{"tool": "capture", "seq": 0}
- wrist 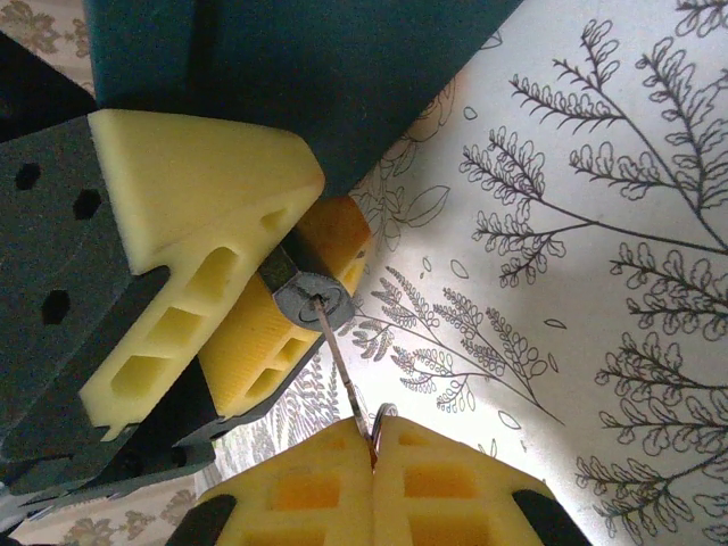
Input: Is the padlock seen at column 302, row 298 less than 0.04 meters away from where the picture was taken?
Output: no
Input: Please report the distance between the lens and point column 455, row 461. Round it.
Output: Looks like 0.07 meters.
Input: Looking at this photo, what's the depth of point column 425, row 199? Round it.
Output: Looks like 0.12 meters.
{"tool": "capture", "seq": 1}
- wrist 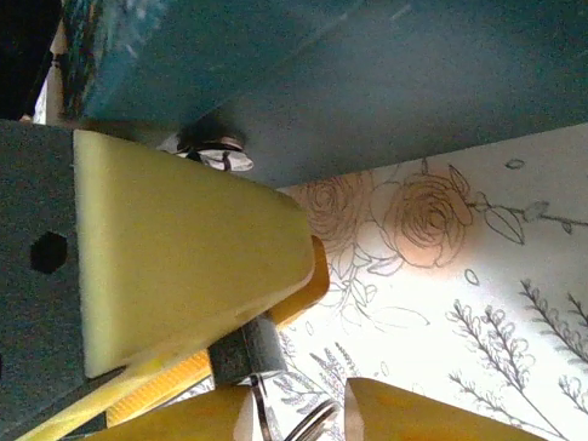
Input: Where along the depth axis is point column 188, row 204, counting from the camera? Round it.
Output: Roughly 0.07 meters from the viewpoint.
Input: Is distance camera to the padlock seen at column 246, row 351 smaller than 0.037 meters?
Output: no
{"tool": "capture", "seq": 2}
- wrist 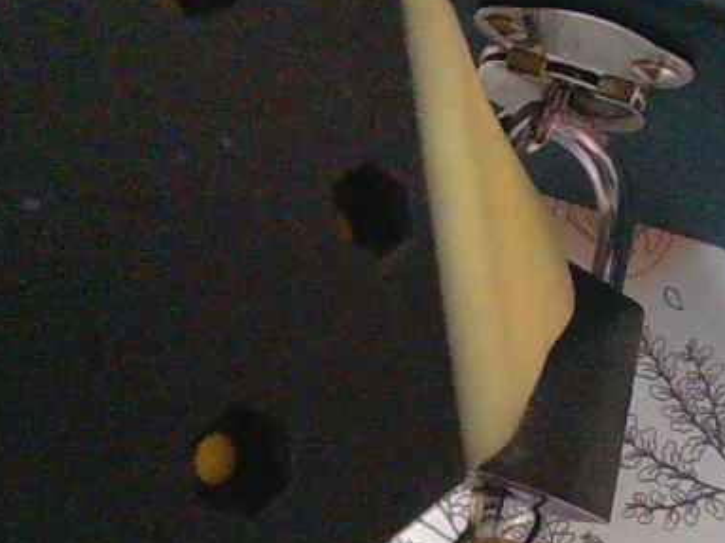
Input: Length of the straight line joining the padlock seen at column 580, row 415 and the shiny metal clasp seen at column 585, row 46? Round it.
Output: I get 0.04 meters.
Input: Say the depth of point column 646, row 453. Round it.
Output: I'd estimate 0.13 meters.
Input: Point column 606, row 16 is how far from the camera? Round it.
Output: Estimated at 0.08 meters.
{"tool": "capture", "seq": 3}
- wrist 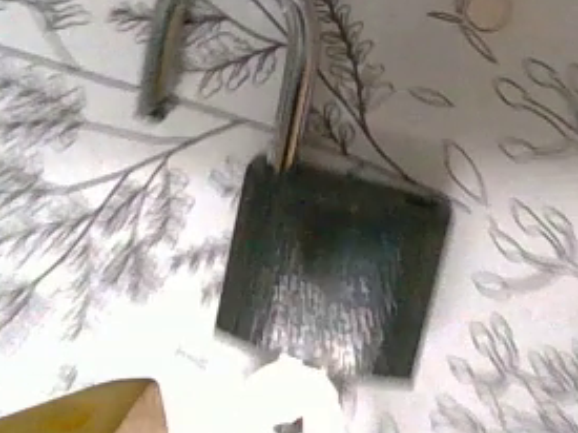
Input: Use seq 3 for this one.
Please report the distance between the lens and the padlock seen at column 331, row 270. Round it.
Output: 0.12 meters.
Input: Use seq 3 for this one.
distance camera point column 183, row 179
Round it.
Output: It's 0.13 meters away.
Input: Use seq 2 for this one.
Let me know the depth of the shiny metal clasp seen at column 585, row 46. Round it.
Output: Around 0.08 meters.
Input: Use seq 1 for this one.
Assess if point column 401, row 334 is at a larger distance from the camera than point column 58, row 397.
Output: yes
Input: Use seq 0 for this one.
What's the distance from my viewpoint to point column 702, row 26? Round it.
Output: The camera is 0.06 meters from point column 702, row 26.
